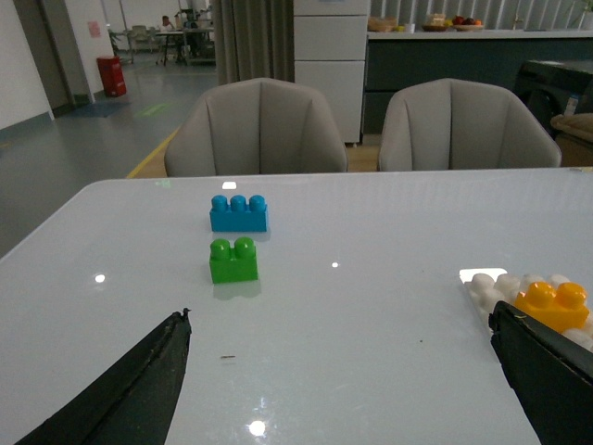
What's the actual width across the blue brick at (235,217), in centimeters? 6.2
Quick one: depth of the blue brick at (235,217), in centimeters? 62.4
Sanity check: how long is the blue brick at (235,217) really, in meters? 0.096
